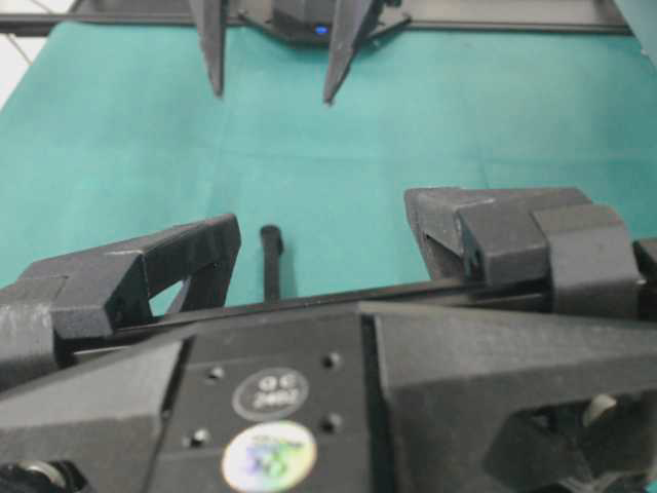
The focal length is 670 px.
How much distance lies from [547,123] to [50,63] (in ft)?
1.657

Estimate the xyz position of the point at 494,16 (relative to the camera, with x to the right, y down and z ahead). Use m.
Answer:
(0.171, -0.241, 0.673)

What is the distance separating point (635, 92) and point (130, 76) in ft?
1.556

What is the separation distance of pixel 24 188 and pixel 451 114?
1.233 ft

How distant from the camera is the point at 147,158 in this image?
57.6cm

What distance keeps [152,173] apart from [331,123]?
16.5 cm

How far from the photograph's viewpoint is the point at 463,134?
0.566 m

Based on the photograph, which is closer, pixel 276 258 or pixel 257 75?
pixel 276 258

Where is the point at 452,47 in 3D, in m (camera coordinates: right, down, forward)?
(0.125, -0.205, 0.657)

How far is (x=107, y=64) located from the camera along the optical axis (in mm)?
694

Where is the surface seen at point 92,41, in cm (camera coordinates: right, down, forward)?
(-25.4, -23.5, 73.0)

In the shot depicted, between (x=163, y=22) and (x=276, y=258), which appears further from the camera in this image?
(x=163, y=22)

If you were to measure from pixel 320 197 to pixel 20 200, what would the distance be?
0.837 feet

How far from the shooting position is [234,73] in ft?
2.224

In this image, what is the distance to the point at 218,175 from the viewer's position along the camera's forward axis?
0.565 meters

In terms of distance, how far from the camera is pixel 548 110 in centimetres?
57.0

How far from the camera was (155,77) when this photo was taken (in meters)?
0.663

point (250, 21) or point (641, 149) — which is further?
point (250, 21)

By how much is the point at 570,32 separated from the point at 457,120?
0.165 metres

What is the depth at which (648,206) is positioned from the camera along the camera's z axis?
0.480 m

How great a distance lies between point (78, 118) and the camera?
0.633 m
